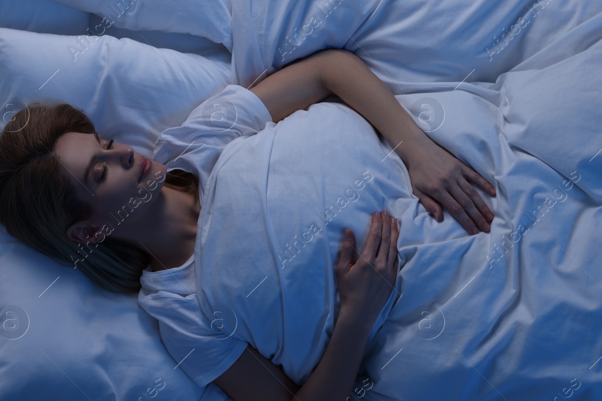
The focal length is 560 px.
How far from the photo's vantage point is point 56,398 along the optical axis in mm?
1131

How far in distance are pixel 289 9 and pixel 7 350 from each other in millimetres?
976

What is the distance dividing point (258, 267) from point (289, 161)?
24 cm

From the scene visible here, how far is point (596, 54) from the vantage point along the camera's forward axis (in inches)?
43.7

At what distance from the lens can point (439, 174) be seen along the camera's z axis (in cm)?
119

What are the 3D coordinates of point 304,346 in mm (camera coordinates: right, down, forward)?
(7, 311, 1173)

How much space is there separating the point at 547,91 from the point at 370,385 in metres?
0.72

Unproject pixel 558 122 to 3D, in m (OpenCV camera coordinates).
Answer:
(0.51, -0.15, 1.09)

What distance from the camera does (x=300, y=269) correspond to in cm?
113

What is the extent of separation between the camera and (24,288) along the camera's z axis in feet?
3.86

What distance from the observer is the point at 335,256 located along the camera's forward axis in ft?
3.78

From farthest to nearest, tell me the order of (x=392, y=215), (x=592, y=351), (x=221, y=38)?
(x=221, y=38) > (x=392, y=215) > (x=592, y=351)

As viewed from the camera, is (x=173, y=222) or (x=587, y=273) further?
(x=173, y=222)

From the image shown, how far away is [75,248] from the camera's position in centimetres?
123

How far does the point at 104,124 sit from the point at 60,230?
295 mm

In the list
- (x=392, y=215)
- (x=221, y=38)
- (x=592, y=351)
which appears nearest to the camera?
(x=592, y=351)

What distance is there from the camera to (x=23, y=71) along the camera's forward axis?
1267 millimetres

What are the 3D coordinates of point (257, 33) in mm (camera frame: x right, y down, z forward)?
(-107, -413, 1401)

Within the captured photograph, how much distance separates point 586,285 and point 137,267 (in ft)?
3.14

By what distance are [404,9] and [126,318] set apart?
0.96 metres

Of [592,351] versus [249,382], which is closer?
[592,351]

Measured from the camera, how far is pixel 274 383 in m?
1.20
